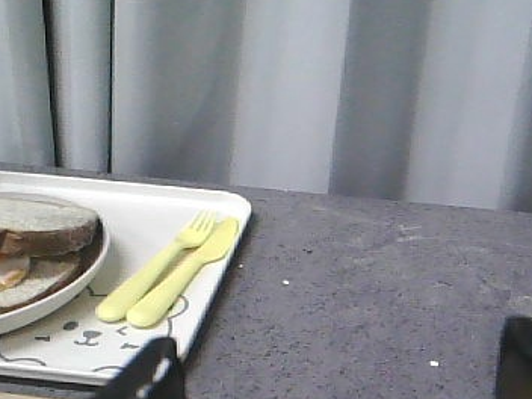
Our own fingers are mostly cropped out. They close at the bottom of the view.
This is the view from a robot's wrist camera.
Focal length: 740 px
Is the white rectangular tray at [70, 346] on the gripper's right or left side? Left
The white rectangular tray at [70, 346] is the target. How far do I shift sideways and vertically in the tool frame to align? 175 millimetres left; 200 millimetres down
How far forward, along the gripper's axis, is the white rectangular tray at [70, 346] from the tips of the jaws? About 316 millimetres
